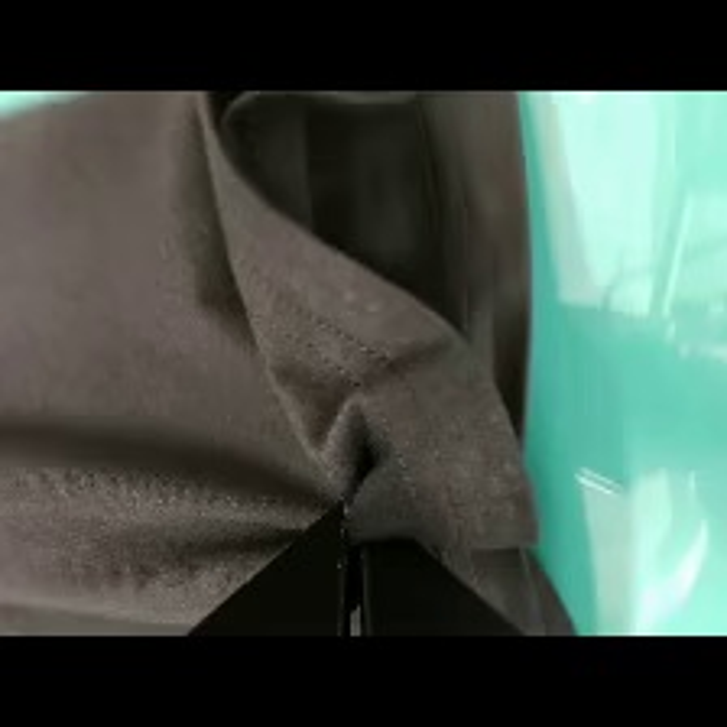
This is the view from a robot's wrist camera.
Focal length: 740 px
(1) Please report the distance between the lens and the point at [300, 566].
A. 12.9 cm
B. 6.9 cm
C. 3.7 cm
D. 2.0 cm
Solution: A
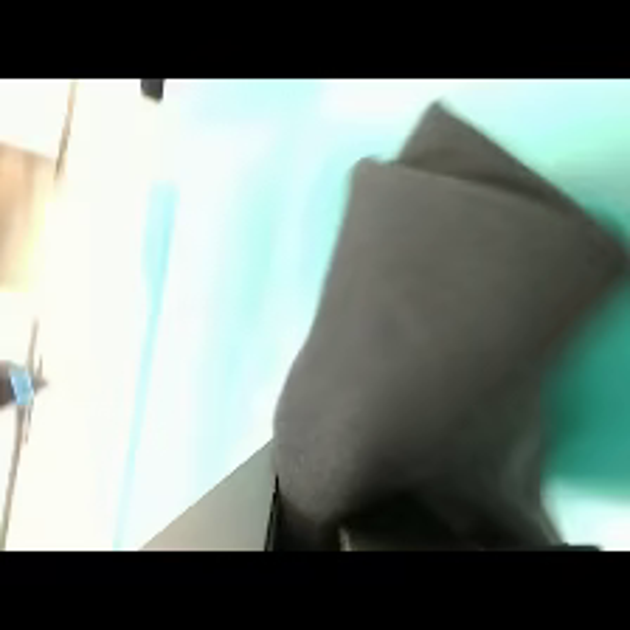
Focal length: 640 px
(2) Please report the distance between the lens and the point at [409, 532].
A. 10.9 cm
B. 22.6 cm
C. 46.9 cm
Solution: A
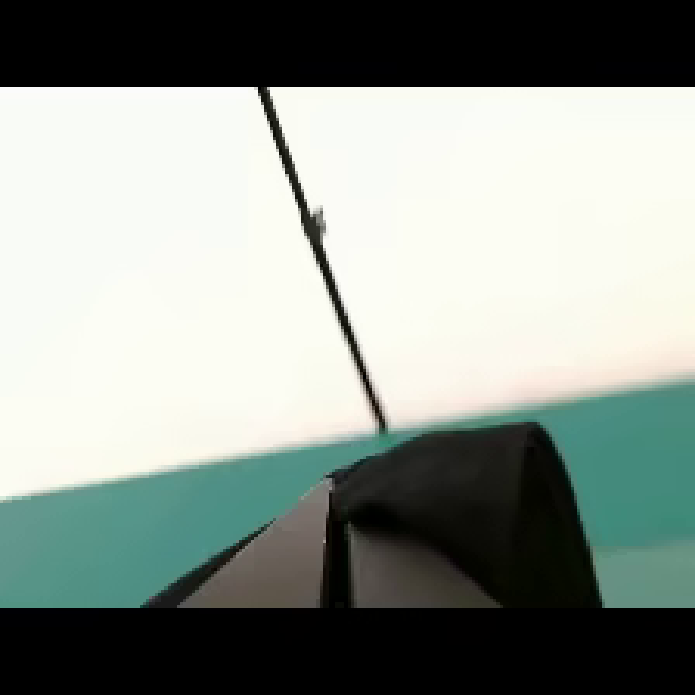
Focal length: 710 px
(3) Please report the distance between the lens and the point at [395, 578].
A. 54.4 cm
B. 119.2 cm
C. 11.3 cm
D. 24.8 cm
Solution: C
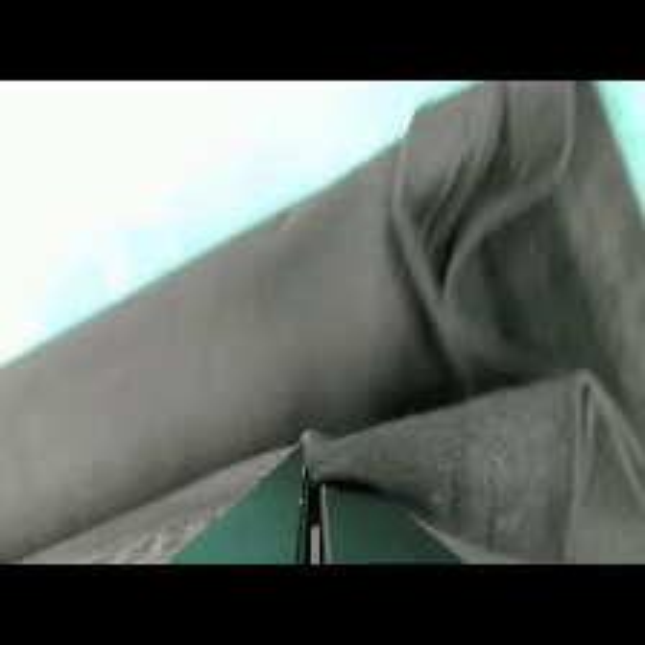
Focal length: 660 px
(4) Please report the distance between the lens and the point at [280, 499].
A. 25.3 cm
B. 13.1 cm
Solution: B
